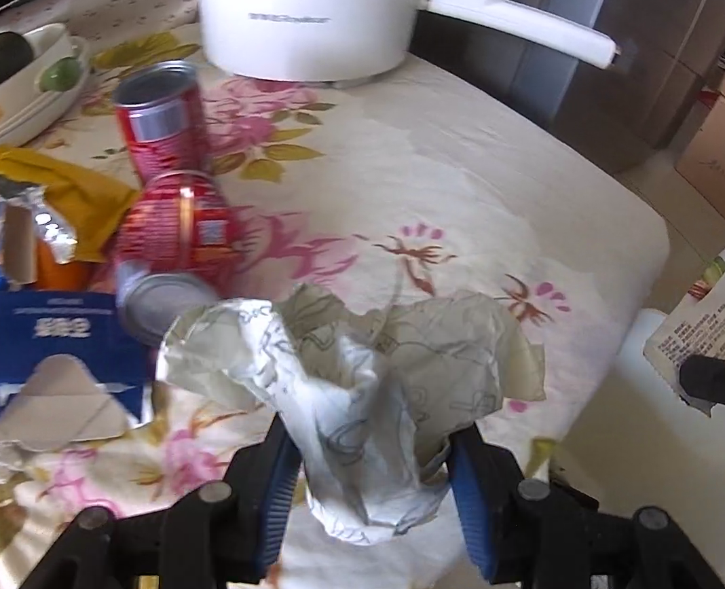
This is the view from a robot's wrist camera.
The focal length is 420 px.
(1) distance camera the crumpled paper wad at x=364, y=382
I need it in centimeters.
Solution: 8.9 cm
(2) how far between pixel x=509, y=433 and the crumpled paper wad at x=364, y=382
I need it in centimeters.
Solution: 12.3 cm
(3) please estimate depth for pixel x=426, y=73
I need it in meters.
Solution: 0.387 m
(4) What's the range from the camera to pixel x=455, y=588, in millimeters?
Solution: 383 mm
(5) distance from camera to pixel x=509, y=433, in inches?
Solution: 7.1 in
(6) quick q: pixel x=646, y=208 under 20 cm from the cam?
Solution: No
